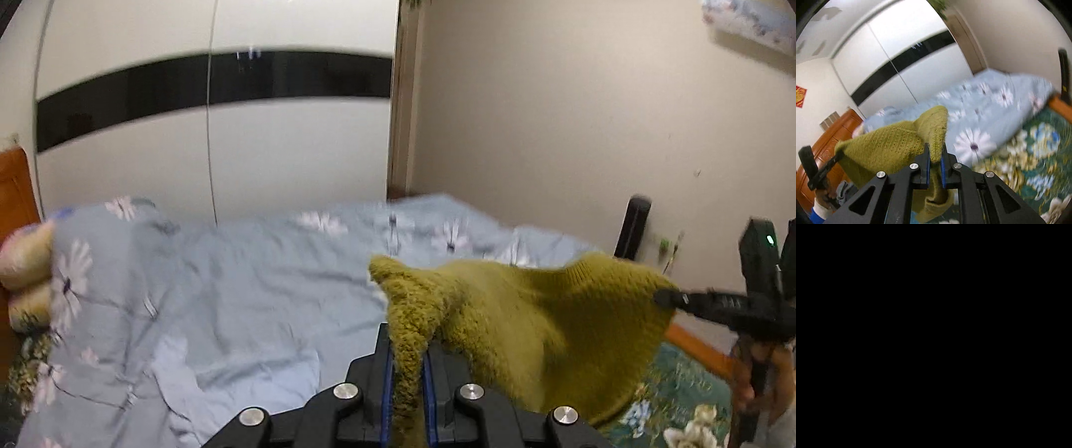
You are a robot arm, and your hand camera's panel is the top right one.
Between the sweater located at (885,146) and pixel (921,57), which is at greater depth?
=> Pixel (921,57)
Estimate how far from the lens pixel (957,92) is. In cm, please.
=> 108.2 cm
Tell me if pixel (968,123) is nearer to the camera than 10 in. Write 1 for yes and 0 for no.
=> 0
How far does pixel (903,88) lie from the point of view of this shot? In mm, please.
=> 1611 mm
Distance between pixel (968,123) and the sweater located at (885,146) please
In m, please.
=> 0.548 m
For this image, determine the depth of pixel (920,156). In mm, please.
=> 97 mm
